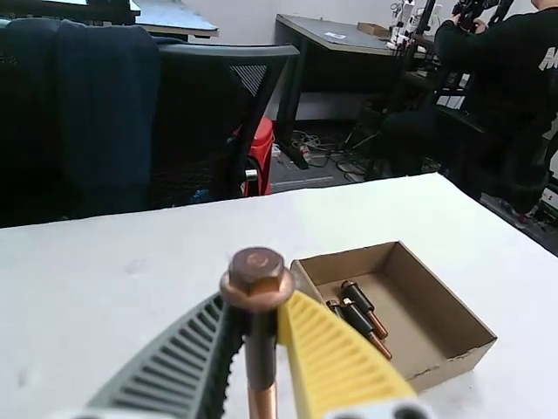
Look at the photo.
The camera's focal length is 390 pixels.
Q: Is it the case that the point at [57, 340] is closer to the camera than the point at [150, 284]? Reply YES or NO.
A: YES.
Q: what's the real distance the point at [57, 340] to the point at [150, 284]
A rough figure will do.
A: Approx. 10 cm.
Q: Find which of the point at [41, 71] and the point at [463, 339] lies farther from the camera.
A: The point at [41, 71].
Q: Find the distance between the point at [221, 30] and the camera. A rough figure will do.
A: Approx. 221 cm.
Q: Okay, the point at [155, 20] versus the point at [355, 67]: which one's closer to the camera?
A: The point at [155, 20].
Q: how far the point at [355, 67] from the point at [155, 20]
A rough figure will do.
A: Approx. 138 cm.
